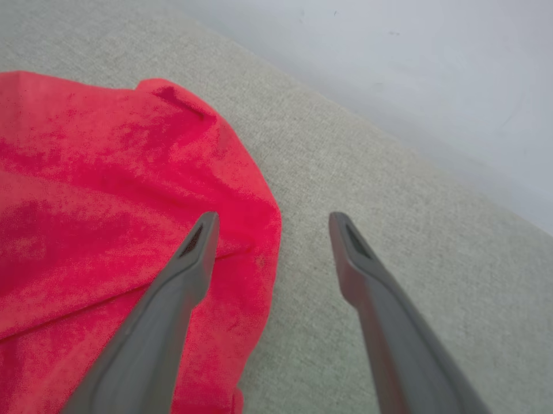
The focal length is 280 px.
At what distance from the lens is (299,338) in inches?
5.54

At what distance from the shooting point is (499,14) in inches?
9.96

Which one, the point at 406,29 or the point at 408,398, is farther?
the point at 406,29

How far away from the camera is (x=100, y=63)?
0.597 feet

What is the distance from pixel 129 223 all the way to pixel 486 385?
8.32 inches

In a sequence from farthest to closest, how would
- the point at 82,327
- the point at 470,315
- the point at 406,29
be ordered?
the point at 406,29, the point at 470,315, the point at 82,327

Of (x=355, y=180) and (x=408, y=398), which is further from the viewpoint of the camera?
(x=355, y=180)

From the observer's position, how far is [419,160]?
0.224 meters

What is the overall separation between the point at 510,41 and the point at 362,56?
0.494 ft

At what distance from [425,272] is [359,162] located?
0.278 ft

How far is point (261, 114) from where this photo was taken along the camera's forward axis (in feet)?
0.650

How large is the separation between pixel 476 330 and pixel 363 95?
32.2 centimetres

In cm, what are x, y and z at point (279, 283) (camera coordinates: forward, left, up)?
(14.9, -0.2, -4.0)

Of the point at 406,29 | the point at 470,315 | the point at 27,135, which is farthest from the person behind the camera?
the point at 406,29

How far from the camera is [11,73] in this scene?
0.136 metres

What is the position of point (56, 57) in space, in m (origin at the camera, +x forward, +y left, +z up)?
(0.176, 0.146, 0.099)

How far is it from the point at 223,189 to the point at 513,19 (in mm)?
318

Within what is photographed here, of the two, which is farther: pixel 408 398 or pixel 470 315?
pixel 470 315

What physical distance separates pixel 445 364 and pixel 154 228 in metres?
0.121

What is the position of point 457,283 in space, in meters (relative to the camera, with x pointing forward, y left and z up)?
(0.179, -0.115, -0.049)

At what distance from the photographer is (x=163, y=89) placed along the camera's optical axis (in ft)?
0.463

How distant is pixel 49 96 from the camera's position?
0.453 feet

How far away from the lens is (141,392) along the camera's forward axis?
5.6 cm
